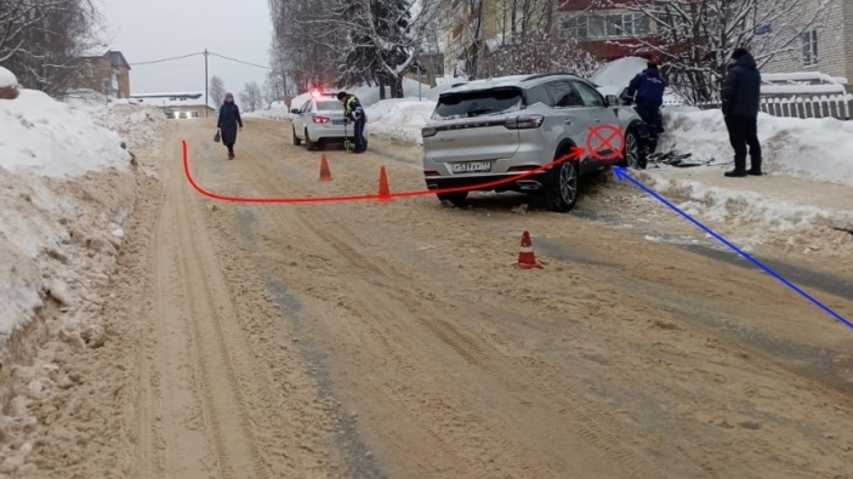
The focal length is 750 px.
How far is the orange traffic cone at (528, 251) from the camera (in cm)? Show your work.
Opposite edges: (525, 230), (540, 268)
Actual size ≈ 39.7 cm
Size in pixels = √((540 − 525)² + (268 − 230)²) = 41 px
Distance from the camera = focal length × actual size ÷ size in pixels = 750 × 39.7 ÷ 41 = 726.2 cm
